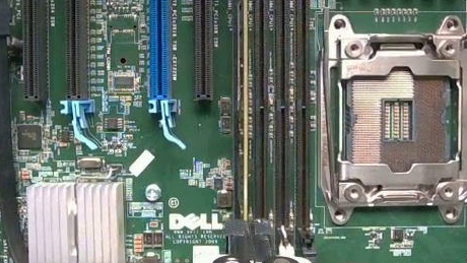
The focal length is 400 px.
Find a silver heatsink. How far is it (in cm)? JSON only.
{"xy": [75, 225], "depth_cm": 19.1}
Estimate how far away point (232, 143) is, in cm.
19.8
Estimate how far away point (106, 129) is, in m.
0.20
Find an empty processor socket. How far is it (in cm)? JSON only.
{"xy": [398, 117], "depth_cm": 19.6}
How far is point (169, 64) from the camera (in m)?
0.19
